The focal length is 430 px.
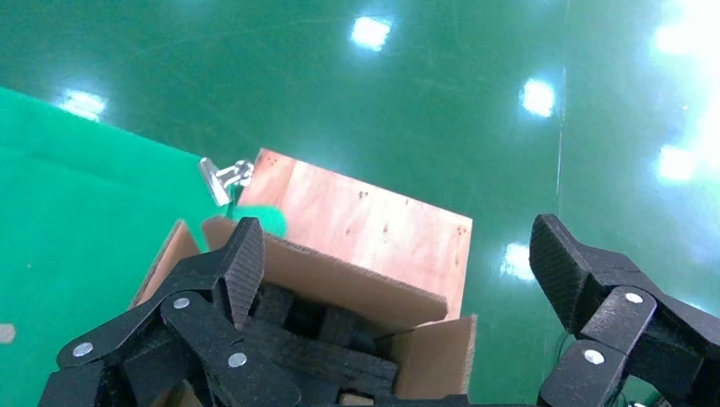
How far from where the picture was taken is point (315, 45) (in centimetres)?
54.8

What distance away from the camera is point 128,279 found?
413mm

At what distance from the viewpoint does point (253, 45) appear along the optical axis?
20.86 inches

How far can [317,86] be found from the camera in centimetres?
53.0

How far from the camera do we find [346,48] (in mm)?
556
